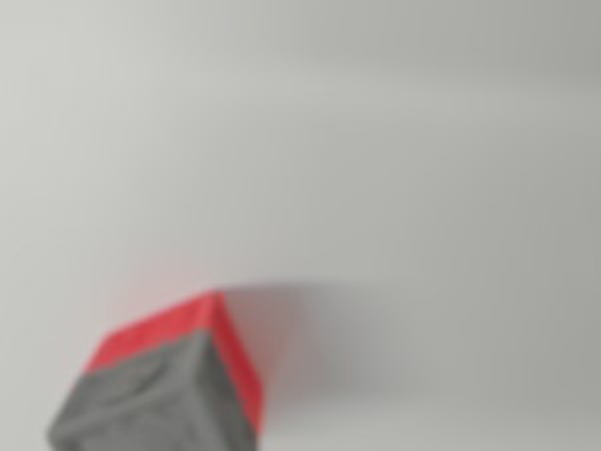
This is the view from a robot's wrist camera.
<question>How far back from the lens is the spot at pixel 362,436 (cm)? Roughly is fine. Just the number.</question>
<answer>46</answer>
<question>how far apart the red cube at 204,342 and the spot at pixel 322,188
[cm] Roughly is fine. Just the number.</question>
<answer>9</answer>
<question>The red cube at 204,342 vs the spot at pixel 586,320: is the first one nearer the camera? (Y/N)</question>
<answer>Y</answer>
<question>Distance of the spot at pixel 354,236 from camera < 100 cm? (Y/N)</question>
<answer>Y</answer>
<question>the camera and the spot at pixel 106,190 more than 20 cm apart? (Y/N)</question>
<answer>Y</answer>
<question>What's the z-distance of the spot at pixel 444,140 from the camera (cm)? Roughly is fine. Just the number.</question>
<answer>43</answer>
